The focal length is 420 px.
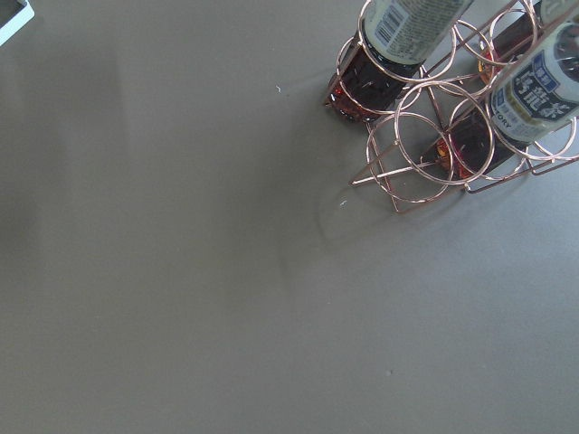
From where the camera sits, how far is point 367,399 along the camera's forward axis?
0.40m

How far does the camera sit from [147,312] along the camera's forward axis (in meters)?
0.37

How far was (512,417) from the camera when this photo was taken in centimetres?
42.2

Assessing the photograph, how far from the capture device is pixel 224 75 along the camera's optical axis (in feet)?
1.43

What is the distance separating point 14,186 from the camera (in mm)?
369

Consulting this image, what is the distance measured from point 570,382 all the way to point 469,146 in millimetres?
278

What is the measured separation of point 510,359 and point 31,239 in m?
0.48

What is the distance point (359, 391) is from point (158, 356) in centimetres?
18.6

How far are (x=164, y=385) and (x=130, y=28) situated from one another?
1.137ft

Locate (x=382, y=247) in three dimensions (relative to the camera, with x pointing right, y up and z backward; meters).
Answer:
(0.095, -0.029, -0.433)

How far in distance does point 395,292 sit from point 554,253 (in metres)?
0.20

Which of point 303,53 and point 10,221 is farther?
point 303,53

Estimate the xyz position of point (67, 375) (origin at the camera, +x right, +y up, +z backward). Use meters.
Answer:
(-0.184, -0.129, -0.346)

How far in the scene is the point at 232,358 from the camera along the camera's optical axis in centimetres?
37.7

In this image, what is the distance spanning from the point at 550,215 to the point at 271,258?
0.33m

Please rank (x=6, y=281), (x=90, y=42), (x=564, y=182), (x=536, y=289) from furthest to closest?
(x=564, y=182), (x=536, y=289), (x=90, y=42), (x=6, y=281)

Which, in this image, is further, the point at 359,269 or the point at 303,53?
the point at 303,53

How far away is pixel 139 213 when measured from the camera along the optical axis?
387 millimetres

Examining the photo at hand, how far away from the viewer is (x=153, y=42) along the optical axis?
1.403ft

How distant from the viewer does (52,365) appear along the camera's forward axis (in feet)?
1.13

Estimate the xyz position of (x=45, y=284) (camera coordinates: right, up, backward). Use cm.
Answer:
(-20.8, -5.5, -35.8)

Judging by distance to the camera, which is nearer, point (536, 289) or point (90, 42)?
point (90, 42)

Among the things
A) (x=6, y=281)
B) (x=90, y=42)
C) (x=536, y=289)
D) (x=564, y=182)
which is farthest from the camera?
(x=564, y=182)
